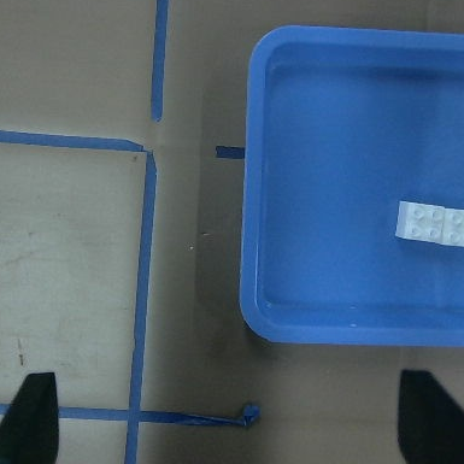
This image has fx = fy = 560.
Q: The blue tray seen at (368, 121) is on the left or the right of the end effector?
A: Right.
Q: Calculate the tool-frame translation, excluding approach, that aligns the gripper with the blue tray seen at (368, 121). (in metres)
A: Right by 0.148 metres, then up by 0.069 metres.
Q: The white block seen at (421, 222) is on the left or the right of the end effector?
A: Right.
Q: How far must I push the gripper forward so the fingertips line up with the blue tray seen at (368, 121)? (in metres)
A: About 0.357 metres.
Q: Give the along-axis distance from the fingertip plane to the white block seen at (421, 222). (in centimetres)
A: About 33.0 centimetres.
